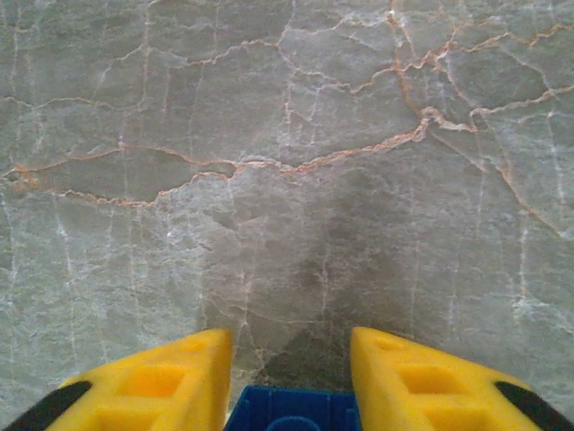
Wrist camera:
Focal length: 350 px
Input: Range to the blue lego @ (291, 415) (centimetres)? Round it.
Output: Its depth is about 9 centimetres.
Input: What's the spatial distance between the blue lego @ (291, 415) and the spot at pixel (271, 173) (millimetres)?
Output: About 65 millimetres, straight-line.
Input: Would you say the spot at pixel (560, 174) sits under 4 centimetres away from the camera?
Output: nope
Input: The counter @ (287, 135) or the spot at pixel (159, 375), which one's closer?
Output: The spot at pixel (159, 375) is closer.
